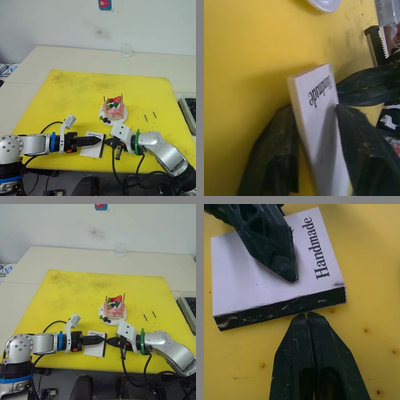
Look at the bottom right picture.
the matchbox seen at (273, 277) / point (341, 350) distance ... 2.4 inches
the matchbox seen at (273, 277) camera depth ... 4.1 inches
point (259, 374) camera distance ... 3.5 inches
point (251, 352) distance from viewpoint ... 3.8 inches
